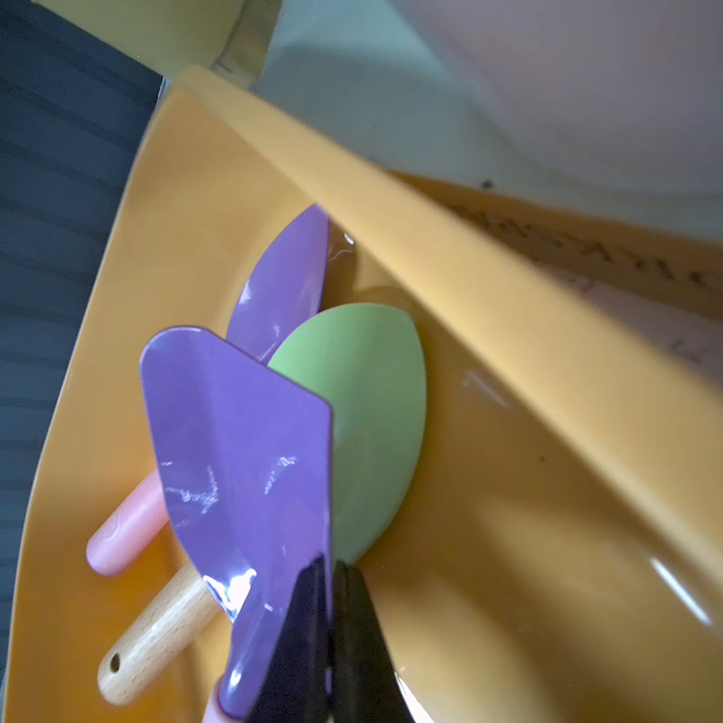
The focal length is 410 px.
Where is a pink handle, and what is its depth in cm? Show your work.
Location: (137, 521)
Endpoints: (116, 510), (150, 540)
Span in the image = √((150 − 116)² + (540 − 510)²) = 45 px
True span ≈ 2.3 cm
Distance = focal length × true span ÷ span in the image = 410 × 2.3 ÷ 45 = 21.0 cm
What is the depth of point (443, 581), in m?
0.108
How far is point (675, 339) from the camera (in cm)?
8.0
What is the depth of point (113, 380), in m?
0.200
